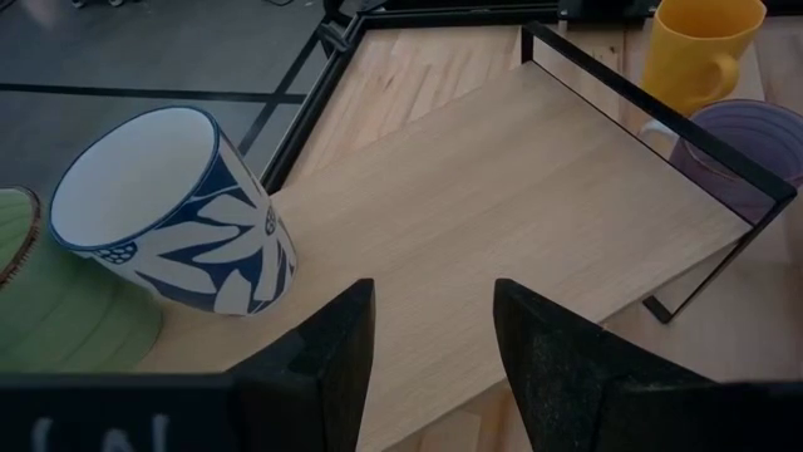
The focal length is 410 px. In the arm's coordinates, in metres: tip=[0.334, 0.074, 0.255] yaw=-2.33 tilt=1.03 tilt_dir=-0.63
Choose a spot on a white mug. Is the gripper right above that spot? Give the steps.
White mug: pixel (163, 212)
Going straight down, the gripper lands at: (475, 410)
Gap right in the picture ≈ -0.112 m
Gap up in the picture ≈ 0.055 m
Picture right, in the arm's axes = (cos(yaw), sin(yaw)) = (cos(-2.33), sin(-2.33)) = (-0.688, -0.725)
Picture up, in the arm's axes = (-sin(yaw), cos(yaw)) = (0.725, -0.688)
Move = gap right · picture right + gap up · picture up = -0.112 · (-0.688, -0.725) + 0.055 · (0.725, -0.688) = (0.117, 0.043) m
Goal = tip + move = (0.334, 0.074) + (0.117, 0.043) = (0.451, 0.117) m
Length of the move = √(0.117² + 0.043²) = 0.125 m
Lined up (within 0.02 m)? 0.125 ≥ 0.02, so no
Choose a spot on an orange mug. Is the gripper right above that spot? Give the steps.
Orange mug: pixel (673, 79)
Going straight down, the gripper lands at: (475, 410)
Gap right in the picture ≈ 0.235 m
Gap up in the picture ≈ 0.326 m
Picture right, in the arm's axes = (cos(yaw), sin(yaw)) = (cos(-2.33), sin(-2.33)) = (-0.688, -0.725)
Picture up, in the arm's axes = (-sin(yaw), cos(yaw)) = (0.725, -0.688)
Move = gap right · picture right + gap up · picture up = 0.235 · (-0.688, -0.725) + 0.326 · (0.725, -0.688) = (0.075, -0.395) m
Goal = tip + move = (0.334, 0.074) + (0.075, -0.395) = (0.409, -0.321) m
Length of the move = √(0.075² + (-0.395)²) = 0.402 m
Lined up (within 0.02 m)? 0.402 ≥ 0.02, so no
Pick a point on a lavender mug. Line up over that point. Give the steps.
Lavender mug: pixel (754, 124)
Going straight down, the gripper lands at: (475, 410)
Gap right in the picture ≈ 0.244 m
Gap up in the picture ≈ 0.212 m
Picture right, in the arm's axes = (cos(yaw), sin(yaw)) = (cos(-2.33), sin(-2.33)) = (-0.688, -0.725)
Picture up, in the arm's axes = (-sin(yaw), cos(yaw)) = (0.725, -0.688)
Move = gap right · picture right + gap up · picture up = 0.244 · (-0.688, -0.725) + 0.212 · (0.725, -0.688) = (-0.014, -0.323) m
Goal = tip + move = (0.334, 0.074) + (-0.014, -0.323) = (0.320, -0.249) m
Length of the move = √((-0.014)² + (-0.323)²) = 0.323 m
Already lined up (within 0.02 m)? 0.323 ≥ 0.02, so no
